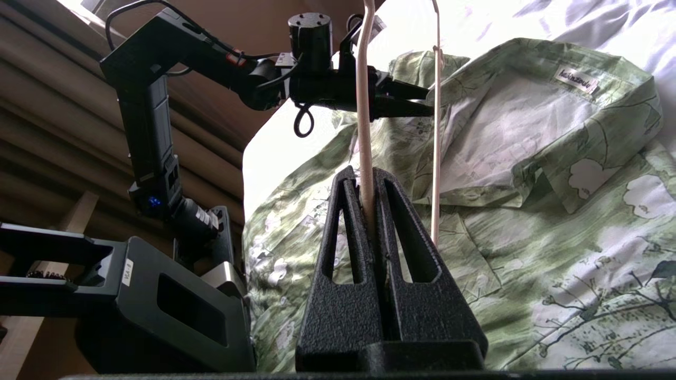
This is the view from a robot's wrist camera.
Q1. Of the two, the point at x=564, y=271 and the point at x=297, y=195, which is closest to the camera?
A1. point at x=564, y=271

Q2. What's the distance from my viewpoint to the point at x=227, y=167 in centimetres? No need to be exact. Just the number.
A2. 156

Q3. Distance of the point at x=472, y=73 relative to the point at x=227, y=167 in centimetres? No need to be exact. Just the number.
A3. 131

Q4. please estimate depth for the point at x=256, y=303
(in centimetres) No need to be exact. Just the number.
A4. 56

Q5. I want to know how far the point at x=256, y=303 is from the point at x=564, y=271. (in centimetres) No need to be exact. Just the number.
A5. 44

